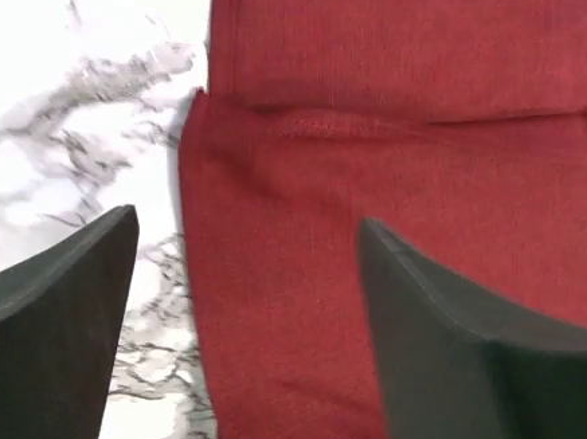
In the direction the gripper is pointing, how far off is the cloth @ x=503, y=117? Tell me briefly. The approach-axis offset between the TCP and the cloth @ x=503, y=117 is 12.0 centimeters.
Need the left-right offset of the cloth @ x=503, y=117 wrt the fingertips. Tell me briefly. The off-center distance of the cloth @ x=503, y=117 from the gripper centerline is 13.4 centimeters right.
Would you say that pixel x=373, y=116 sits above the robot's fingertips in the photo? Yes.
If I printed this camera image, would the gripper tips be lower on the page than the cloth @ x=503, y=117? Yes.
